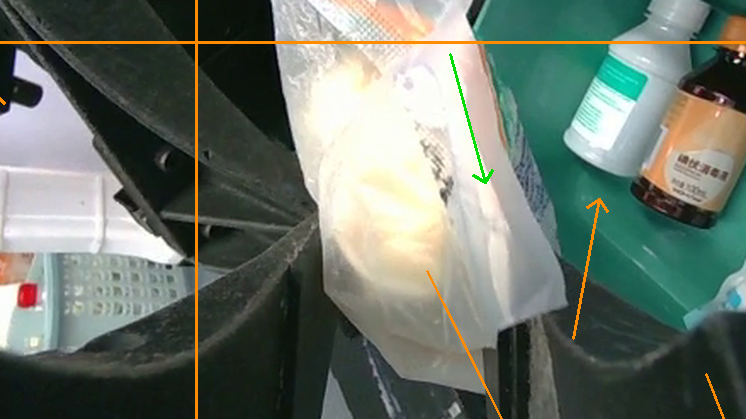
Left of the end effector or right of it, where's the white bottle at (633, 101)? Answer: Right.
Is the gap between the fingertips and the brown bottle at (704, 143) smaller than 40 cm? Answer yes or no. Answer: Yes.
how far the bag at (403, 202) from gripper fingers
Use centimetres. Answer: Around 4.8 cm.
